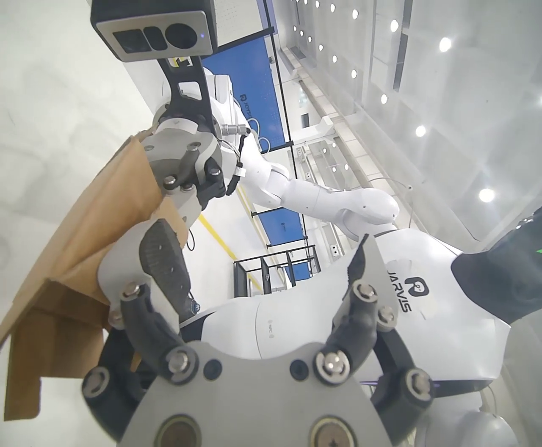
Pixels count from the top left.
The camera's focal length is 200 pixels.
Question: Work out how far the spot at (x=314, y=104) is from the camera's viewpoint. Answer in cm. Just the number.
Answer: 589

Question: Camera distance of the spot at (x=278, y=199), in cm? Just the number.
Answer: 52

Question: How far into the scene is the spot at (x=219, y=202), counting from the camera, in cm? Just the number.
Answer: 277

